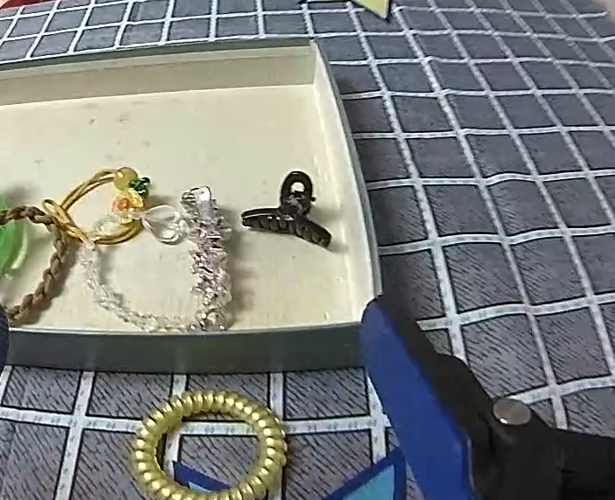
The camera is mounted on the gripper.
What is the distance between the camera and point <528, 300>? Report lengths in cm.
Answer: 24.6 cm or so.
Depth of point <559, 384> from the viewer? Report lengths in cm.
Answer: Somewhere near 21.5 cm.
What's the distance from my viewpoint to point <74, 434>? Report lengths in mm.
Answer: Maybe 194 mm.
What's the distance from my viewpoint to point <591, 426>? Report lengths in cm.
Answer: Approximately 20.2 cm.
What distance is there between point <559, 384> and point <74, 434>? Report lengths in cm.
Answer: roughly 20.4 cm
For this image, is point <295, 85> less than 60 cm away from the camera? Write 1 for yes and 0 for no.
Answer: 1
